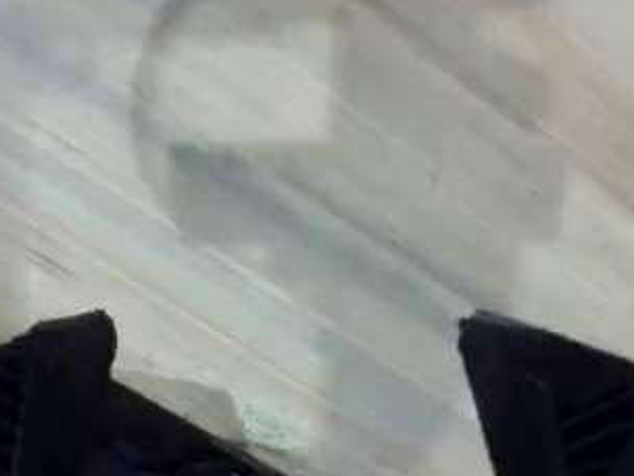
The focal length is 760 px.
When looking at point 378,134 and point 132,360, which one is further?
point 132,360

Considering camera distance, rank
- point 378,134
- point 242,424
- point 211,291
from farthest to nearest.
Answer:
point 242,424 > point 211,291 > point 378,134

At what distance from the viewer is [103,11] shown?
353 mm

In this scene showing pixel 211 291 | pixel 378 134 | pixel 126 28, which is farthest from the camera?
pixel 211 291

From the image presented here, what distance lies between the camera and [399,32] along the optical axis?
0.362 m

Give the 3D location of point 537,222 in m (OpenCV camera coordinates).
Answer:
(0.113, -0.008, 0.400)

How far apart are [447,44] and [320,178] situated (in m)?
0.087

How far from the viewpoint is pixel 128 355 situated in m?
0.421

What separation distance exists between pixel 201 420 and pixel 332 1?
9.55 inches

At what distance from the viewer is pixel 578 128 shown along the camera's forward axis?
0.382 meters

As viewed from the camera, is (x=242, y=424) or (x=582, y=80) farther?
(x=242, y=424)

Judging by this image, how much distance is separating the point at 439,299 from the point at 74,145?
0.676 feet

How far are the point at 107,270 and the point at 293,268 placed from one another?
0.099 meters

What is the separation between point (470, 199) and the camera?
1.292 ft

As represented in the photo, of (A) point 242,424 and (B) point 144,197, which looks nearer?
(B) point 144,197

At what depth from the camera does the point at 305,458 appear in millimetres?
451

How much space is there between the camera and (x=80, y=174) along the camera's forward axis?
38.1 centimetres

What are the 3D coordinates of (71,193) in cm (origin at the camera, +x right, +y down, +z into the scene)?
(-12.5, -2.3, 38.5)

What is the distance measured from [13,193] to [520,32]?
259 millimetres

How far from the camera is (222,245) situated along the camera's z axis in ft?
1.306

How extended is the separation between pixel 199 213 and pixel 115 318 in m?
0.078

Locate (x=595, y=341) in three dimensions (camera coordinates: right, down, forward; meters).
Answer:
(0.154, 0.058, 0.427)

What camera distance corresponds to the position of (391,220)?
0.396 meters
